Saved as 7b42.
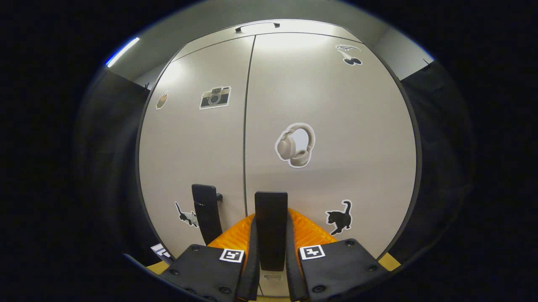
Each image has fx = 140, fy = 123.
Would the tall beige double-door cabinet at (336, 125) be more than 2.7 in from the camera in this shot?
Yes.
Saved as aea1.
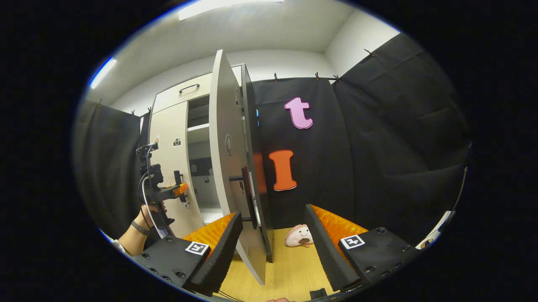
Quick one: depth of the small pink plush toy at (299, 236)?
Roughly 26.2 in.
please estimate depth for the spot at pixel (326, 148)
Roughly 37.3 in.
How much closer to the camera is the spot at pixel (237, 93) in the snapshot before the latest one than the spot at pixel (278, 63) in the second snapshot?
51.0 in.
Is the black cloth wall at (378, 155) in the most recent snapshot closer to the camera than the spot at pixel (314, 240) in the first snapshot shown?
No.
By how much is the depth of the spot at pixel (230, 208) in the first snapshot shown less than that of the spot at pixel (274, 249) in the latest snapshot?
19.7 in.
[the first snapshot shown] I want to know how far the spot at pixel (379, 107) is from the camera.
Roughly 5.3 in.
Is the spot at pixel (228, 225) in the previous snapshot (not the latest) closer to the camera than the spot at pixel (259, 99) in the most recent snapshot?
Yes.
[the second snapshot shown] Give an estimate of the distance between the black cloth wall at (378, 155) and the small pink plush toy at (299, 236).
Roughly 30.6 in.
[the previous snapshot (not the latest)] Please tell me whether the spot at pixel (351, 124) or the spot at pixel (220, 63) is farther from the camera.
The spot at pixel (220, 63).
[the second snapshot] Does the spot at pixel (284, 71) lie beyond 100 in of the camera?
No.
